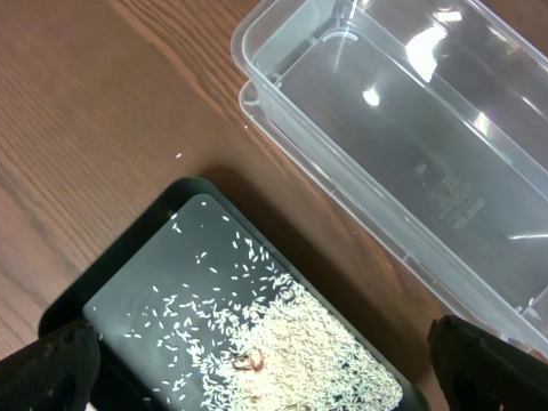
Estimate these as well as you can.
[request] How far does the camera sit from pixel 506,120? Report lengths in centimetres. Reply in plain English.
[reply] The distance from the camera to pixel 506,120 is 33.5 cm.
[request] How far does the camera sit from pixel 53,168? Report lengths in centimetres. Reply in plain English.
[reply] The distance from the camera to pixel 53,168 is 33.9 cm.
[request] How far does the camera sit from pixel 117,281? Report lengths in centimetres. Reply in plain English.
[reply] The distance from the camera to pixel 117,281 is 32.5 cm.
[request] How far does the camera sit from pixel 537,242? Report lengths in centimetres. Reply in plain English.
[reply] The distance from the camera to pixel 537,242 is 32.6 cm.
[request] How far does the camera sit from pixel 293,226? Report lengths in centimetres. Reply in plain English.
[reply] The distance from the camera to pixel 293,226 is 33.1 cm.
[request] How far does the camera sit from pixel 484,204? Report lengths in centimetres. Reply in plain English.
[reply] The distance from the camera to pixel 484,204 is 33.0 cm.
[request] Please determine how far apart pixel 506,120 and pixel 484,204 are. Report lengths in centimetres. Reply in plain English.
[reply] Measured in 3D, the distance from pixel 506,120 to pixel 484,204 is 7.9 cm.
